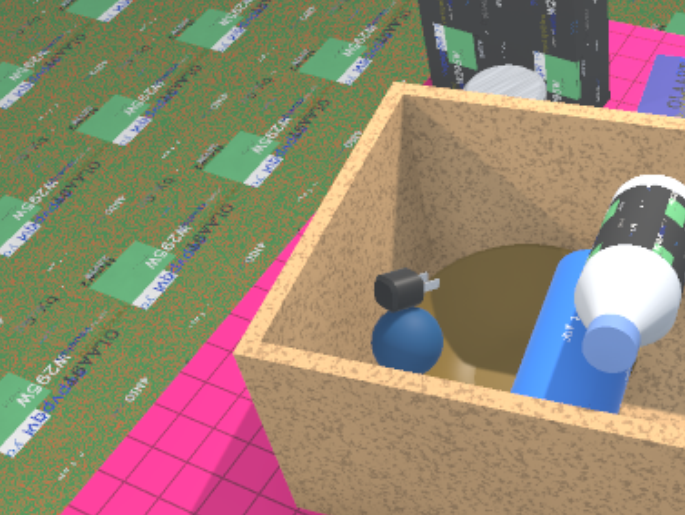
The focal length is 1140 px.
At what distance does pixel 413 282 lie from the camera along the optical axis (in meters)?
0.756

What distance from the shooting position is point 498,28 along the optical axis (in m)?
0.980

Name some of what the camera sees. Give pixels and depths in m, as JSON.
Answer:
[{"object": "bottle", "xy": [636, 270], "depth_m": 0.617}, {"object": "plug", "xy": [402, 288], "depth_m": 0.751}]

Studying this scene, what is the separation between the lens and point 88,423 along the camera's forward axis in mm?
2091

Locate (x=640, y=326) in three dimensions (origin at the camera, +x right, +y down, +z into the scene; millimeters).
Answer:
(162, 38, 606)

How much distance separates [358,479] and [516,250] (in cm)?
22.6

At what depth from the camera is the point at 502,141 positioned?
81.1 centimetres

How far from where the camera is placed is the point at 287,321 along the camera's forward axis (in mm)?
708

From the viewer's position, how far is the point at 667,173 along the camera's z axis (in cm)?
76.9

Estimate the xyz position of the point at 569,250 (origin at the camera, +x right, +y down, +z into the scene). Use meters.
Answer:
(0.169, -0.006, 0.837)

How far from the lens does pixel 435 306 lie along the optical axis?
0.846 meters

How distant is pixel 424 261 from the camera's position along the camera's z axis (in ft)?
3.003
